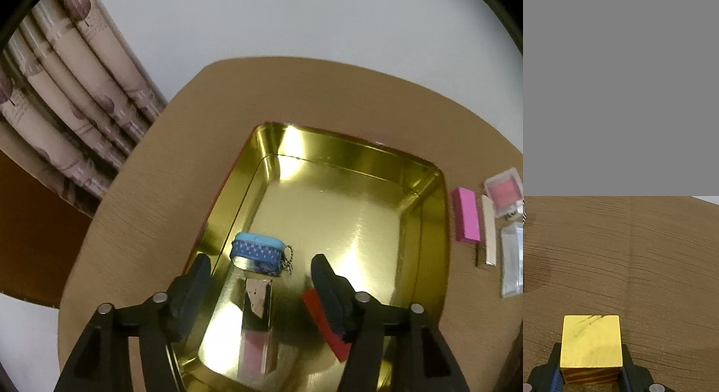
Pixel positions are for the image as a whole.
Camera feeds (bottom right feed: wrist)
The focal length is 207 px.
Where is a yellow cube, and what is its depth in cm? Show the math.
Pixel: (592, 346)
Endpoints: (561, 349), (622, 349)
Apparent span = 622 - 561 = 61 px
Physical span ≈ 3.0 cm
Depth = focal length * physical span / apparent span = 207 * 3.0 / 61 = 10.2 cm
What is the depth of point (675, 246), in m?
0.211
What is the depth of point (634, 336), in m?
0.140
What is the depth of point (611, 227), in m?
0.226
